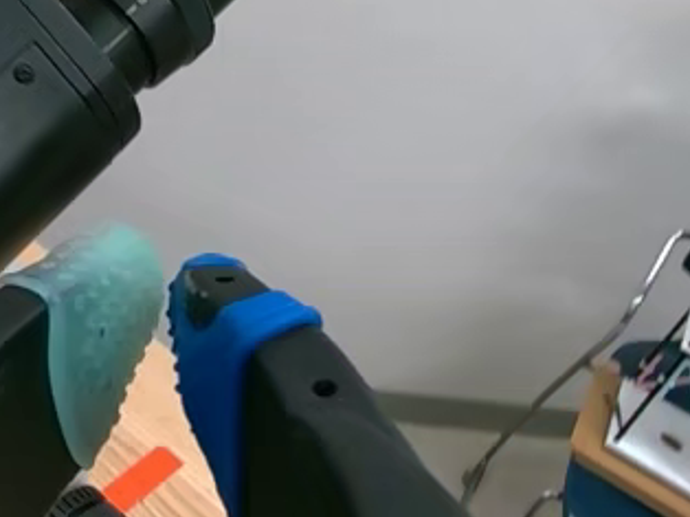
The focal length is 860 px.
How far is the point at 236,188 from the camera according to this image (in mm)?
1257

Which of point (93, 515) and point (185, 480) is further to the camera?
point (185, 480)

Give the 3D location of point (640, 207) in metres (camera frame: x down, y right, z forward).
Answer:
(-0.076, 0.444, 1.374)

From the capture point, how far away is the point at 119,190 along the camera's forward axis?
1204 millimetres

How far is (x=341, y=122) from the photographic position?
1211 millimetres

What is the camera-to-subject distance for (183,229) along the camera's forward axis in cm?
128.6

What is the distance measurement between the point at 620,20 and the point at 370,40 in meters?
0.326

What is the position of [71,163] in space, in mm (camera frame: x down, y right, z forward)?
(-19, -56, 172)

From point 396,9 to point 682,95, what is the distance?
1.427ft

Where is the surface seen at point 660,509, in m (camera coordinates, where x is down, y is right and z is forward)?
(0.298, 0.370, 1.069)

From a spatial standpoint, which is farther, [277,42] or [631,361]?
[631,361]

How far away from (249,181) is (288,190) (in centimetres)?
6.1

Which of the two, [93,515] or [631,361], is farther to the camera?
[631,361]

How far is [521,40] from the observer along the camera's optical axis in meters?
1.168

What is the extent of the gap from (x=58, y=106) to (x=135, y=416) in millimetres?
400

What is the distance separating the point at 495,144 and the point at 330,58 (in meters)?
0.283

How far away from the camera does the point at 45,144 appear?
166mm

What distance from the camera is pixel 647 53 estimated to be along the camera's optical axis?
1.208m

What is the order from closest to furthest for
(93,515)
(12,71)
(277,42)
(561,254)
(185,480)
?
(12,71), (93,515), (185,480), (277,42), (561,254)

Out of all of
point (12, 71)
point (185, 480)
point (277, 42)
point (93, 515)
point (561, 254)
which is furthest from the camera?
point (561, 254)

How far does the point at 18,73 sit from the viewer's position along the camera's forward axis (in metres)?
0.163

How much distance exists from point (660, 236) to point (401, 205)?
41.5cm

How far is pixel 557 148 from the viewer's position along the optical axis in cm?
129.0
